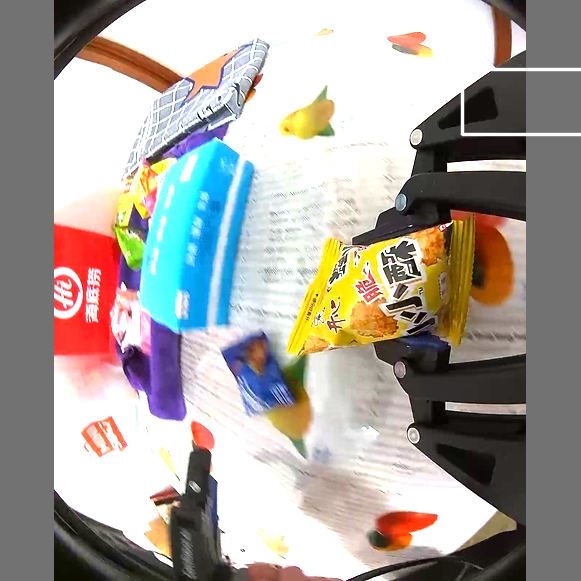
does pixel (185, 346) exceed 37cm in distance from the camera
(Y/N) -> N.
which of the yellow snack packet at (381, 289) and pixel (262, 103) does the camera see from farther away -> Pixel (262, 103).
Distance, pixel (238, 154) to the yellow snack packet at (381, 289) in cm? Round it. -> Around 17cm.
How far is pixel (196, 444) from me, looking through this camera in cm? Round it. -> Around 21cm.
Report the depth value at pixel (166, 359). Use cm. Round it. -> Around 21cm.
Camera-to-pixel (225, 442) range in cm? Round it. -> Around 18cm.
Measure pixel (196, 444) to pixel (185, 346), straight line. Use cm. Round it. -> Around 13cm.
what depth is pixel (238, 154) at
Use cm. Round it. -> Around 17cm.
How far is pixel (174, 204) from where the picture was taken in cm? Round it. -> Around 15cm.
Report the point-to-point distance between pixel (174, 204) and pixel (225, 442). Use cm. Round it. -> Around 23cm.
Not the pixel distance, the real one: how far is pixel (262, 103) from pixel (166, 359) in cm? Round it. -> Around 32cm.
